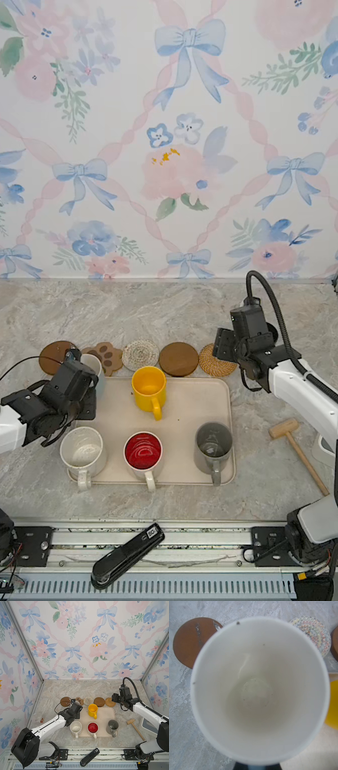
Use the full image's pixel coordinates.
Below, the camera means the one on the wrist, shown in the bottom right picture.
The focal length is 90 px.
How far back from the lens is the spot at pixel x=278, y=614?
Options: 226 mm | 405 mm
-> 226 mm
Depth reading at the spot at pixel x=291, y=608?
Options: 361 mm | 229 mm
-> 229 mm
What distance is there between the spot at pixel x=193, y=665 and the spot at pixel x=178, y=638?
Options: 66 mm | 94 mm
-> 66 mm
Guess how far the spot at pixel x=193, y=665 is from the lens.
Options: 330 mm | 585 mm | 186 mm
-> 186 mm
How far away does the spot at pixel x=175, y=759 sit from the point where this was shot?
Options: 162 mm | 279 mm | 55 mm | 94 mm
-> 162 mm
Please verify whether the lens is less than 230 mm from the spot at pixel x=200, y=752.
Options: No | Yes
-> Yes
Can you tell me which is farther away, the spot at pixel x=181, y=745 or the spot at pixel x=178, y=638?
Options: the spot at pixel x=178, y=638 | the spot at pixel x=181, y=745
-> the spot at pixel x=178, y=638
